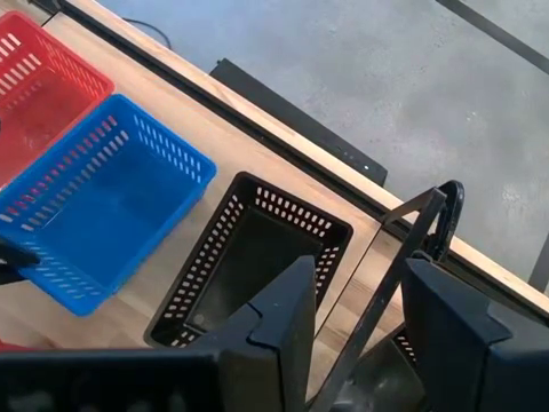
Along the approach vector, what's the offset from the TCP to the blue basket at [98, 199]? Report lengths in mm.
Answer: 244 mm
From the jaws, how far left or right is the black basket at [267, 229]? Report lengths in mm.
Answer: left 69 mm
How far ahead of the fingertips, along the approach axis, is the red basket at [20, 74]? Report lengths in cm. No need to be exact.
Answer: 28 cm
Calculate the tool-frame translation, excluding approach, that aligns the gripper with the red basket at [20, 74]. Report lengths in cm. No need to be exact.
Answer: left 31 cm; up 5 cm
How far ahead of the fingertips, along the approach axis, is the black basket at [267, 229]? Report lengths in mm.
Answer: 244 mm
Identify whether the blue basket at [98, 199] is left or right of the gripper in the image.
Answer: left
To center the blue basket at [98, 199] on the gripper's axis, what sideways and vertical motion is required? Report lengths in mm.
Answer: left 233 mm; down 64 mm
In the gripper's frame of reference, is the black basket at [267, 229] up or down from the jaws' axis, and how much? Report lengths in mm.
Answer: down 96 mm
